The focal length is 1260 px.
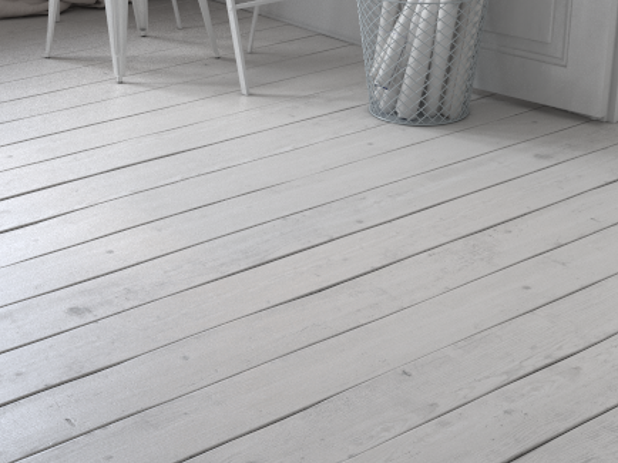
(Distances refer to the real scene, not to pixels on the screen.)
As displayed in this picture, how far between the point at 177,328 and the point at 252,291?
0.21 m

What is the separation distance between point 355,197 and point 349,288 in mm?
500

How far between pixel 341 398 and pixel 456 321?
374 millimetres

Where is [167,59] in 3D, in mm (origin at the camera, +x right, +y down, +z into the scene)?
(-459, -555, 4197)

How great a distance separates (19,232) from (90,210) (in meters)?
0.19

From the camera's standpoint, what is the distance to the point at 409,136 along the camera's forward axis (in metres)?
3.49

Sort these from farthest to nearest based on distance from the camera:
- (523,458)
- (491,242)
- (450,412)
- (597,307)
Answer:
(491,242) > (597,307) > (450,412) > (523,458)

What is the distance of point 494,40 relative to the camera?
146 inches

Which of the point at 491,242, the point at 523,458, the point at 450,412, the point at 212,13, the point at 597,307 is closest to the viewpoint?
the point at 523,458

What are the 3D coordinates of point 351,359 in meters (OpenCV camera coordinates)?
(0.08, 0.24, 2.33)

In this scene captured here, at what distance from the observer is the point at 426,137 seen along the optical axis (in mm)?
3476

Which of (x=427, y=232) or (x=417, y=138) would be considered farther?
(x=417, y=138)

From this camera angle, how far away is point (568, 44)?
139 inches

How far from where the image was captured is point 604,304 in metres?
2.53

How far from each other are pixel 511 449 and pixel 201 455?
1.67 feet

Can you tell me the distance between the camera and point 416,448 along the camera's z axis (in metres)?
2.05

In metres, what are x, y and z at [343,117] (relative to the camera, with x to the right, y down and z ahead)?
(0.10, -0.32, 3.64)

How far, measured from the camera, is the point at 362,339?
94.8 inches

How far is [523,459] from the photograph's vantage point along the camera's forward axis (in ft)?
6.62

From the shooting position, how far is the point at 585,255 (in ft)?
9.03

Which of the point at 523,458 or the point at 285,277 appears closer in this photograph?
the point at 523,458

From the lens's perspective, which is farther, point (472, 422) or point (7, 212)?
point (7, 212)

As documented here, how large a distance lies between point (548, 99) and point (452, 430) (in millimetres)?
1758
